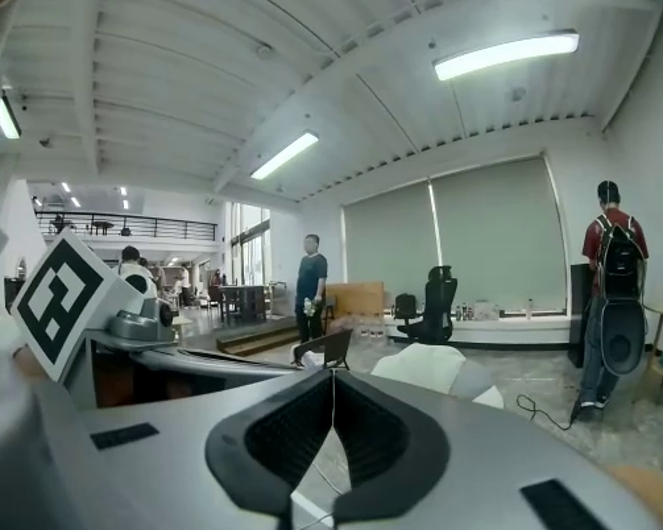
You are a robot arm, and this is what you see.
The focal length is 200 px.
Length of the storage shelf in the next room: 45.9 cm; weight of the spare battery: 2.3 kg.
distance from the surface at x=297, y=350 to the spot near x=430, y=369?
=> 1.02 metres
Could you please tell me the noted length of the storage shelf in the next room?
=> The storage shelf in the next room is noted as 45.9 cm long.
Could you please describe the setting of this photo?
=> It is a large indoor space with white walls, a ribbed white ceiling and a grey floor.
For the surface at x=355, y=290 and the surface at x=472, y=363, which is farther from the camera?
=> the surface at x=355, y=290
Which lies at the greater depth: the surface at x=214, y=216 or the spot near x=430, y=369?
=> the surface at x=214, y=216
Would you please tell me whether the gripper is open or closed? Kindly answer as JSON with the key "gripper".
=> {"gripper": "closed"}
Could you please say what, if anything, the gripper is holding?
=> The gripper isn't holding anything.
